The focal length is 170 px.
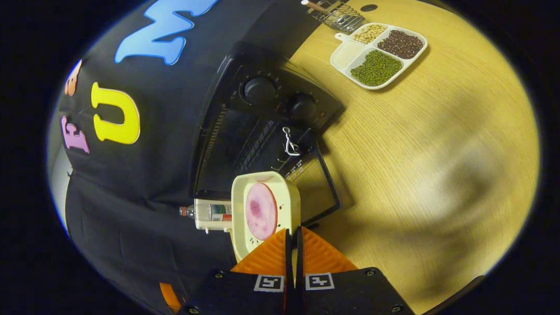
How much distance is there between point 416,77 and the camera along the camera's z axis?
5.16 inches

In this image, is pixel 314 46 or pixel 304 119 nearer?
pixel 304 119

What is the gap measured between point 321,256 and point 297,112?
174mm

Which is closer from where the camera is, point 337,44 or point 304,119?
point 304,119

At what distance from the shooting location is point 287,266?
0.079 metres

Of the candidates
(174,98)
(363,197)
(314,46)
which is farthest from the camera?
(174,98)

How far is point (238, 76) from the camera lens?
0.149 m

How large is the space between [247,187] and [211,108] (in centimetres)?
12.5

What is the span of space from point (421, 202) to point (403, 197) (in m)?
0.025

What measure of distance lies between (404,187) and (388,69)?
0.176 m

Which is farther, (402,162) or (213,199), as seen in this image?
(213,199)

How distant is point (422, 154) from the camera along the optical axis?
0.421ft

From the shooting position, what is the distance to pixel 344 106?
9.25 inches

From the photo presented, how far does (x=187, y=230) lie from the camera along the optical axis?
0.949 metres

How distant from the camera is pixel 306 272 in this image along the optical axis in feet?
0.235

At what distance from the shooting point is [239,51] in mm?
151

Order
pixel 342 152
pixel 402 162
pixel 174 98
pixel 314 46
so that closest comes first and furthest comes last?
pixel 402 162 < pixel 342 152 < pixel 314 46 < pixel 174 98

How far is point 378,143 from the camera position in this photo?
0.593 feet

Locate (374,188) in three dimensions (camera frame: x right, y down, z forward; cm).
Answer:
(11.5, 4.2, 17.4)

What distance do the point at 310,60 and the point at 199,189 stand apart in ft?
1.349

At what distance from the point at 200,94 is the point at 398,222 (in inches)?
23.23

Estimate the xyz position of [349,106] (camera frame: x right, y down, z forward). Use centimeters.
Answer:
(10.5, -8.9, 22.6)

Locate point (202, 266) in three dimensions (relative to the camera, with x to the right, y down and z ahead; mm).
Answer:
(-622, 944, 897)
